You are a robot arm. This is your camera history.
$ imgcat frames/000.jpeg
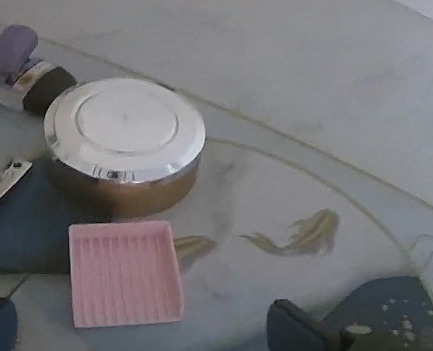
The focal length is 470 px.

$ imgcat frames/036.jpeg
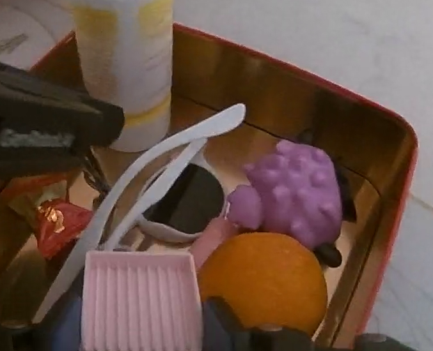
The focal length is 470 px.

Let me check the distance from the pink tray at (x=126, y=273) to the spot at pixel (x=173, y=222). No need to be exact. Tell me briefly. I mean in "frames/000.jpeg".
Close to 4 centimetres.
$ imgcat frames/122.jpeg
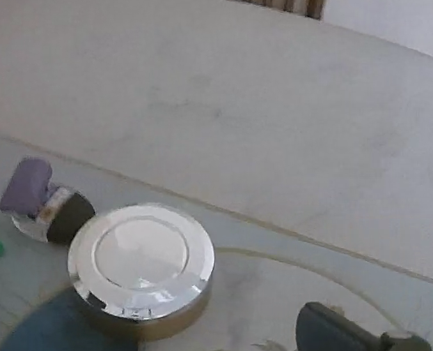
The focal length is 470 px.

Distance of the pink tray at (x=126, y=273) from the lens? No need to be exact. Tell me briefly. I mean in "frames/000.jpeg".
Maybe 18 centimetres.
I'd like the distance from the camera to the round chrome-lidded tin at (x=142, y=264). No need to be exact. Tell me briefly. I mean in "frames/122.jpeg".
Approximately 24 centimetres.
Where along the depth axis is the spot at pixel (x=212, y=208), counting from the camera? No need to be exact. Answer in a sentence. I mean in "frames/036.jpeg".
That's 24 centimetres.
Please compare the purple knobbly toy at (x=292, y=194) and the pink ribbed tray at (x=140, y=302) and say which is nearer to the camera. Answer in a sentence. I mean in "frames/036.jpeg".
The pink ribbed tray is the nearer one.
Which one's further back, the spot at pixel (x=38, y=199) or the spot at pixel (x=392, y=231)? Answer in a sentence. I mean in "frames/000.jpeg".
The spot at pixel (x=392, y=231) is further away.
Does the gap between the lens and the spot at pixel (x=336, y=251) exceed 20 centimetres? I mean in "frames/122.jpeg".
yes
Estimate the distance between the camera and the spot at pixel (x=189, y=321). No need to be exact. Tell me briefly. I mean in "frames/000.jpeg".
18 centimetres from the camera.
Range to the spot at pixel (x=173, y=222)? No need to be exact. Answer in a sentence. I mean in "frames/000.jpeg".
The camera is 21 centimetres from the spot at pixel (x=173, y=222).
